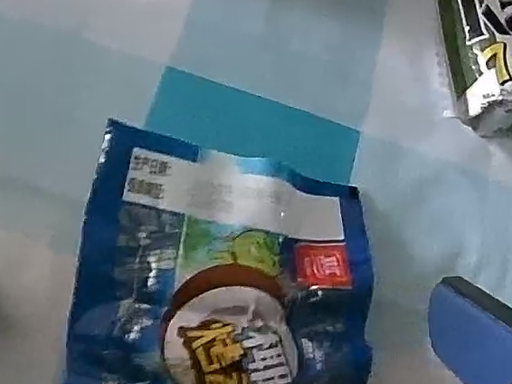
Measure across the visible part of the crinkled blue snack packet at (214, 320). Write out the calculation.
True size ≈ 6.6 cm
Endpoints: (73, 300), (366, 343)
Apparent size = √((366 − 73)² + (343 − 300)²) = 296 px
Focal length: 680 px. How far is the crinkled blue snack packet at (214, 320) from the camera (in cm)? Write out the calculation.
Depth = focal length × true size ÷ apparent size = 680 × 6.6 ÷ 296 = 15.2 cm
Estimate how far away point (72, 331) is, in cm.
13.9
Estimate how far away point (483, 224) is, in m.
0.17
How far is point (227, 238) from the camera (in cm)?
15.0
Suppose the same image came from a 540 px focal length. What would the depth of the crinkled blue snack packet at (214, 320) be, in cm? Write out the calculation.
Depth = focal length × true size ÷ apparent size = 540 × 6.6 ÷ 296 = 12.0 cm
